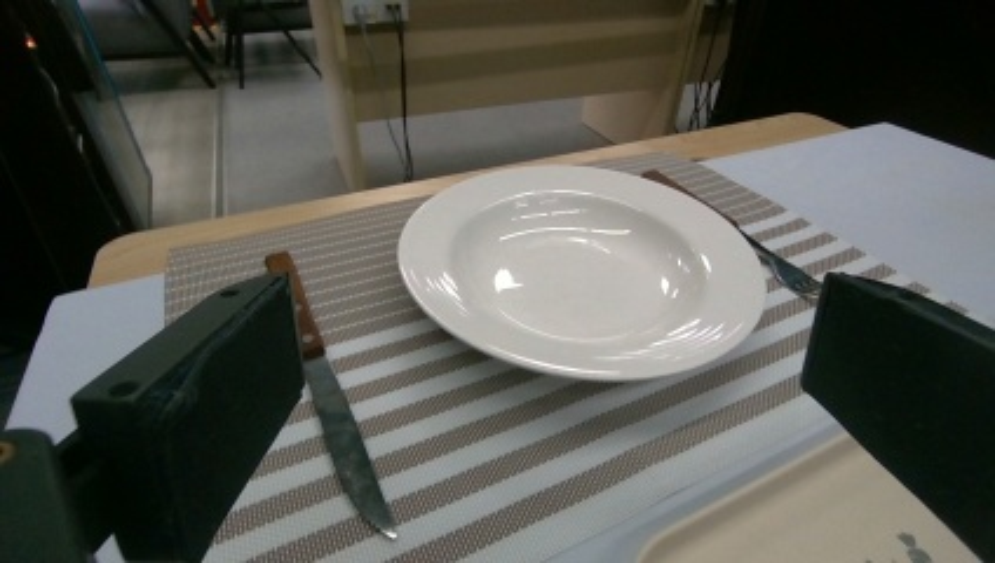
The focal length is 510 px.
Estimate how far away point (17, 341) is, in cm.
108.6
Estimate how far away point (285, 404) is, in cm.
8.4
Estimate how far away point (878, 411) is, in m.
0.081
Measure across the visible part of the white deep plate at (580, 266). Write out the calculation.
True size ≈ 20.5 cm
Opposite edges: (400, 242), (764, 303)
Apparent size = sqrt((764 - 400)^2 + (303 - 242)^2) = 369 px
